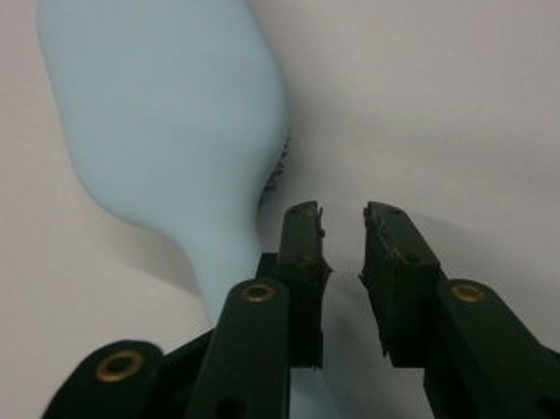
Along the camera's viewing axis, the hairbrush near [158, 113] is 11.5 cm out.
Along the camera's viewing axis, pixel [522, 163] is 12.1 cm out.
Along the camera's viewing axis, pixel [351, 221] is 12.9 cm out.
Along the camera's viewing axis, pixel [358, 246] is 12.6 cm out.
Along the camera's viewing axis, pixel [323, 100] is 14.6 cm out.
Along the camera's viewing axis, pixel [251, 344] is 5.9 cm out.
